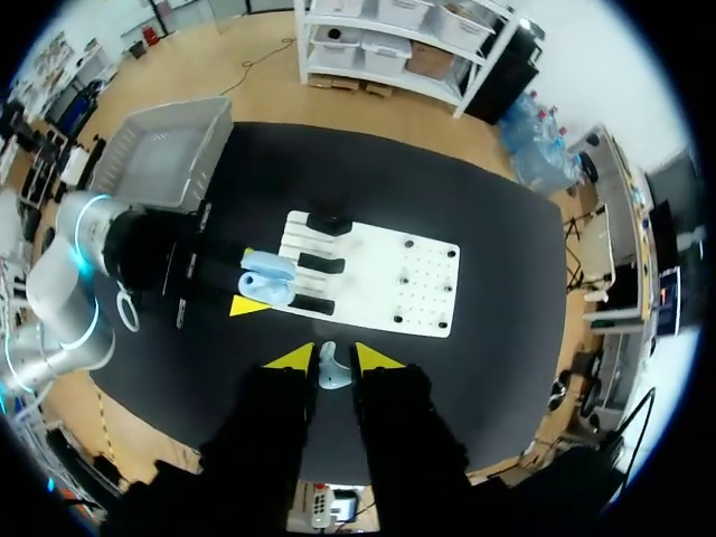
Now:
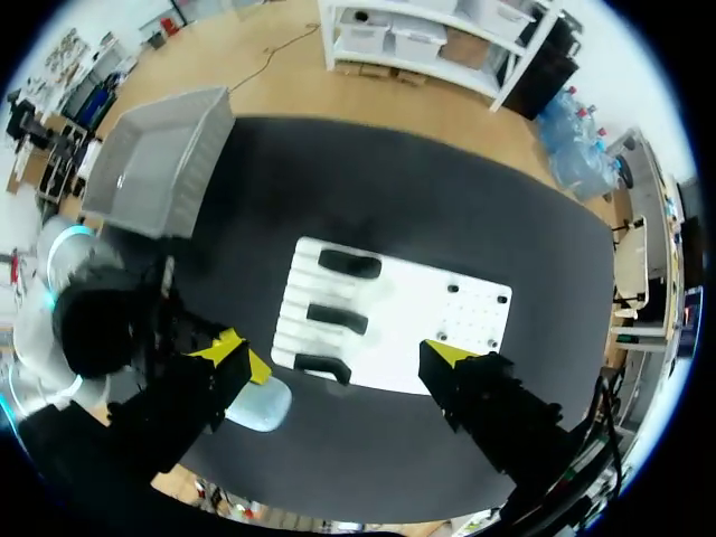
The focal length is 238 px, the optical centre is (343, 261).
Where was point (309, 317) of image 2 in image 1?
[300, 264]
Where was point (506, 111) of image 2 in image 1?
[468, 117]
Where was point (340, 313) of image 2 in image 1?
[324, 261]
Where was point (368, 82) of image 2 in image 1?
[339, 94]
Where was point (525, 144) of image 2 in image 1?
[487, 147]
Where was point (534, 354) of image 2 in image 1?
[490, 302]
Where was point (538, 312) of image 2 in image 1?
[488, 267]
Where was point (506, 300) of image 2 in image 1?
[455, 254]
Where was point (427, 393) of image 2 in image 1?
[400, 331]
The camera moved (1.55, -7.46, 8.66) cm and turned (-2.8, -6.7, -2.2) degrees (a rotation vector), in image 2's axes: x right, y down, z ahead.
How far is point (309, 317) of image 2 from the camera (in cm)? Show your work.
Match in image 1: (300, 264)
Lens distortion: small
Without the rotation = (300, 264) rotated by (2.8, 6.7, 2.2) degrees = (328, 251)
Parallax in y = 251 - 317 = -66 px
Pixels from centre = 251 - 261 = -10 px
Depth = (focal length * move down - pixels from centre * move ahead) / parallax = (238 * (-7.46) - (-10) * 8.66) / (-66) = (-1775.48 - (-86.6)) / (-66) = -1688.88 / (-66) = 25.6 cm
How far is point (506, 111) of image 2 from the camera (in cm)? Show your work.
Match in image 1: (468, 117)
Lens distortion: too large to triangulate
Depth: about 112.0 cm
